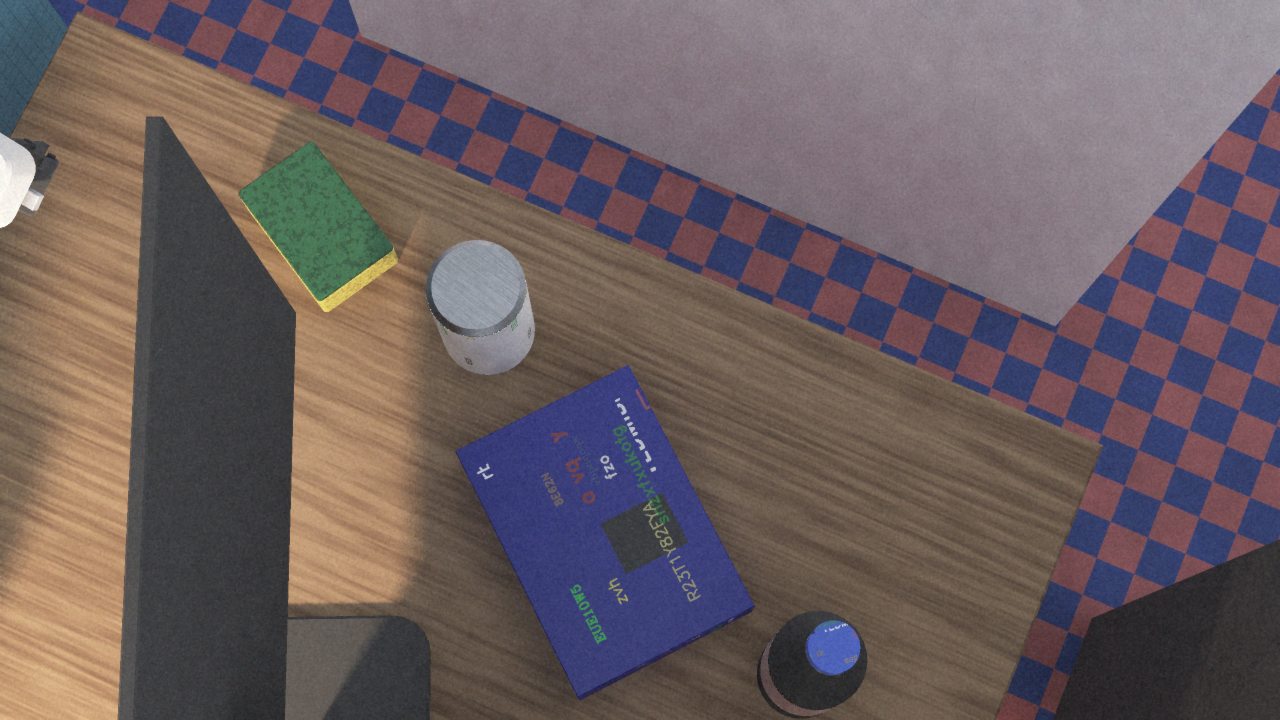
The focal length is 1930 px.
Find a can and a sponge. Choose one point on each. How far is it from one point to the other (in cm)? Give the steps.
Can: pixel (481, 306), depth ≈ 126.1 cm
Sponge: pixel (319, 226), depth ≈ 136.1 cm
Offset across the image ≈ 13.6 cm
Depth offset = 136.1 - 126.1 = 10.0 cm
Straight-line distance = √(offset across the image² + depth offset²) = √(13.6² + 10.0²) = 16.9 cm
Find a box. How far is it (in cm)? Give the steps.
Position in the image: (604, 532)
Opposite edges: (544, 407), (667, 654)
Size in pixels = √((667 - 544)² + (654 - 407)²) = 276 px
Actual size ≈ 18.8 cm
Distance from the camera = focal length · actual size / size in pixels = 1930 · 18.8 / 276 = 131.5 cm
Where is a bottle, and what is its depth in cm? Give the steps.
Position in the image: (812, 665)
Opposite edges: (778, 632), (845, 699)
Size in pixels = √((845 - 778)² + (699 - 632)²) = 95 px
Actual size ≈ 5.8 cm
Distance from the camera = focal length · actual size / size in pixels = 1930 · 5.8 / 95 = 117.8 cm
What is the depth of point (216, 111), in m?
1.420
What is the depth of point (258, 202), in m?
1.365
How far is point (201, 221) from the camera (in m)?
0.997
